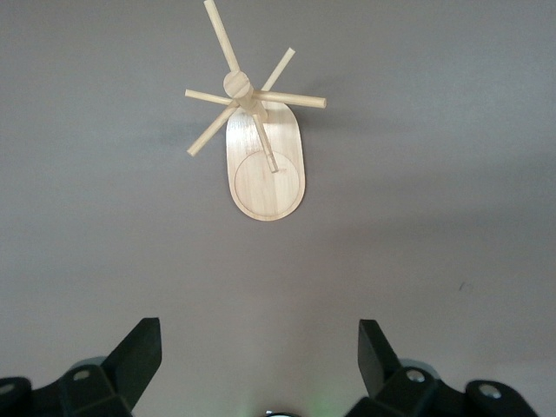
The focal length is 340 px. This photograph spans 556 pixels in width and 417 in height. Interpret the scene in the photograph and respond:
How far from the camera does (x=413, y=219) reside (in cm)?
62.2

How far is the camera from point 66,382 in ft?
0.332

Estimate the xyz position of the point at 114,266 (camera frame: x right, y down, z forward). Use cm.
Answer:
(-31.9, 10.3, 64.1)

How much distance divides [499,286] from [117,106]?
785 mm

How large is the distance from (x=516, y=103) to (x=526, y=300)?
0.371 meters

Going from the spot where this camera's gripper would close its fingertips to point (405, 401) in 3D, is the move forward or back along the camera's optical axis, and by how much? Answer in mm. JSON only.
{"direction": "back", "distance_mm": 72}

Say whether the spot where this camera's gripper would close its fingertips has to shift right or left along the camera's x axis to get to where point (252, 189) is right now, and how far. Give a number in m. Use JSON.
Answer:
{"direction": "left", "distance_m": 0.040}

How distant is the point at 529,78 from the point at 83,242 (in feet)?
2.811

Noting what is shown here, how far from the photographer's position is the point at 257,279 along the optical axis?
643 mm

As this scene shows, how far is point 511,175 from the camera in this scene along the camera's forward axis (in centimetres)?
60.7

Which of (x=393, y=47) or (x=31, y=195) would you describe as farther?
(x=31, y=195)

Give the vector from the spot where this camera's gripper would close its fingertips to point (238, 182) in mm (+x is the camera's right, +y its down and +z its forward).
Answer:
(-64, -114, 429)

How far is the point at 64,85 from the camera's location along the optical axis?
0.586m

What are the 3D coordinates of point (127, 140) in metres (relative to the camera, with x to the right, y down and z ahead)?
(-0.275, -0.129, 0.602)

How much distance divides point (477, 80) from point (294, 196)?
37.6 cm

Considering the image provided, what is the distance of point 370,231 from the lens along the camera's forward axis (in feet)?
2.056

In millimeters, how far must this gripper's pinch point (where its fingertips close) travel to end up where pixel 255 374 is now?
578

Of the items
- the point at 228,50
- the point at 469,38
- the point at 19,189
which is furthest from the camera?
the point at 19,189

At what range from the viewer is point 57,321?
2.170 ft

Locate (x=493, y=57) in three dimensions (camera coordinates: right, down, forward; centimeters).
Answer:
(36.5, -26.6, 57.3)

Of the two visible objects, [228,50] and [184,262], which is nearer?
[228,50]

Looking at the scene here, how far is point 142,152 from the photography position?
23.82 inches

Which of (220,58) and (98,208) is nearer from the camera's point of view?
(220,58)

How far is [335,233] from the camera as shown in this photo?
0.627 metres

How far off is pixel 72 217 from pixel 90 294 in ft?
0.501

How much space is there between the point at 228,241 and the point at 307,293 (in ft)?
0.591

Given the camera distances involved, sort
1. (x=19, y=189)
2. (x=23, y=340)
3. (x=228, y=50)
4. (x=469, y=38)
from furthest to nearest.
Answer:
(x=23, y=340) → (x=19, y=189) → (x=469, y=38) → (x=228, y=50)
